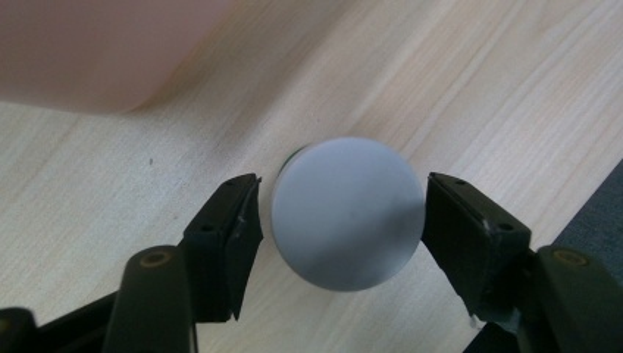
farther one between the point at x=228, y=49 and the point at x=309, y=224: the point at x=228, y=49
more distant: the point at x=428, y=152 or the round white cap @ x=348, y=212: the point at x=428, y=152
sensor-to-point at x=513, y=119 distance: 6 inches
